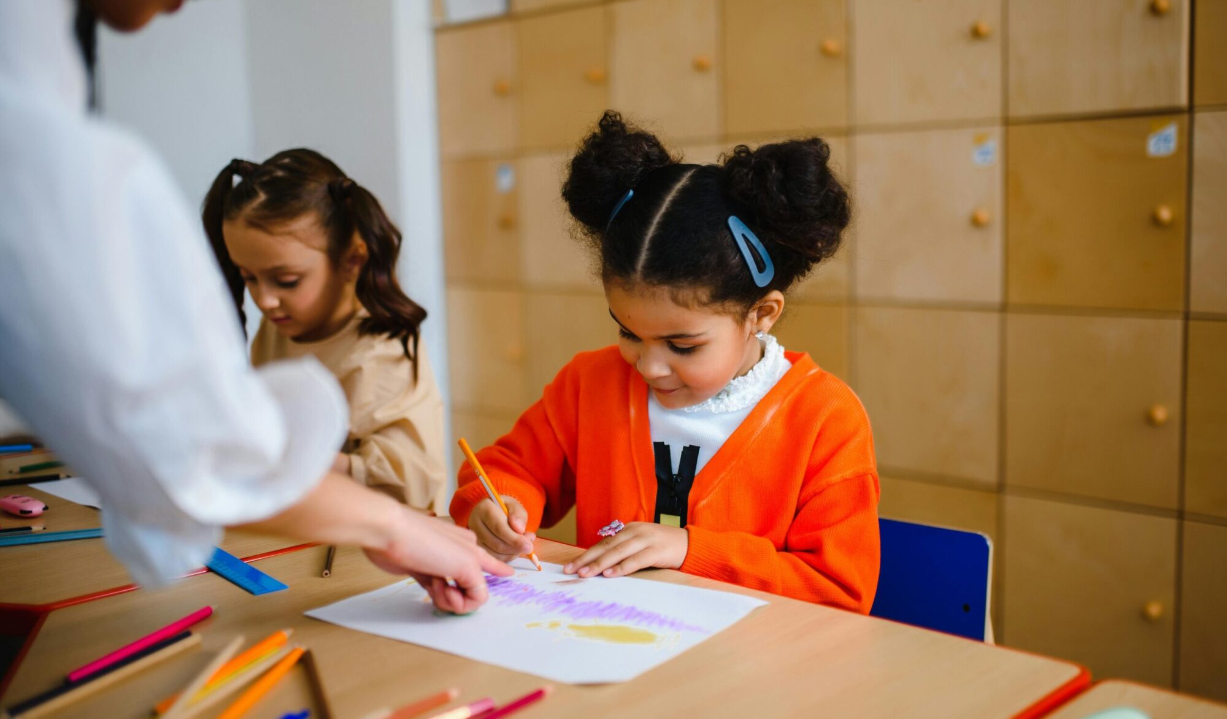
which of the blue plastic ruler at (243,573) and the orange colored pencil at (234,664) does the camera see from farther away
Probably the blue plastic ruler.
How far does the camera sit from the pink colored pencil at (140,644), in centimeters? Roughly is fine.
It's about 118 centimeters away.
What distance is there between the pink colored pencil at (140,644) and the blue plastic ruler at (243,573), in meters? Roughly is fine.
Estimated: 0.19 meters.
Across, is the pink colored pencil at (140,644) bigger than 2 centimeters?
No
